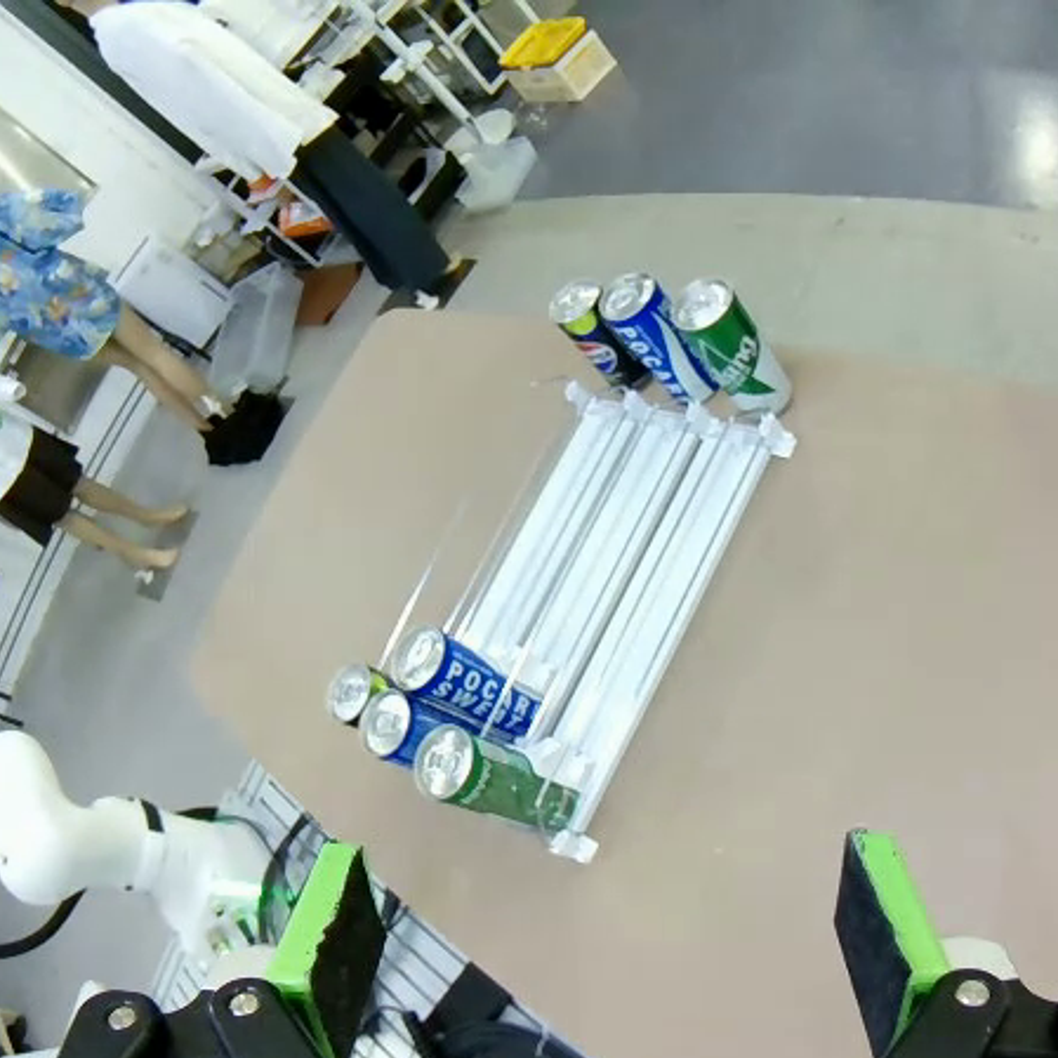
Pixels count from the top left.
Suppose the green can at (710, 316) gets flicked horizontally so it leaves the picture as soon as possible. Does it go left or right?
Right
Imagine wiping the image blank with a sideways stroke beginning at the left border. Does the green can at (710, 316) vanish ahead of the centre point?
No
